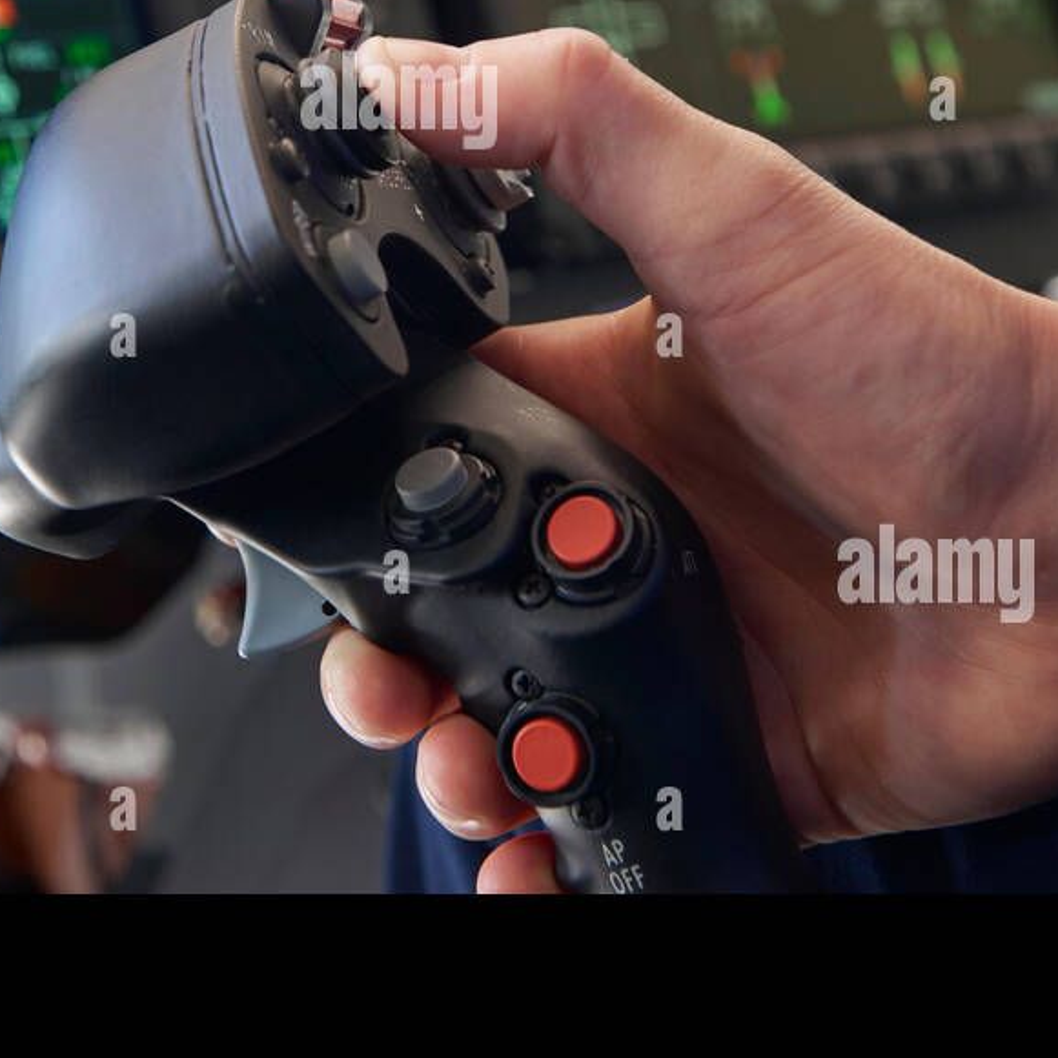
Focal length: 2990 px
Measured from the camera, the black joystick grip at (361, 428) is 0.481 m away.
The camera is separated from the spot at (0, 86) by 0.654 m.
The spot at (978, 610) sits 0.510 m from the camera.
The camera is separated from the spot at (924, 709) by 0.519 m.
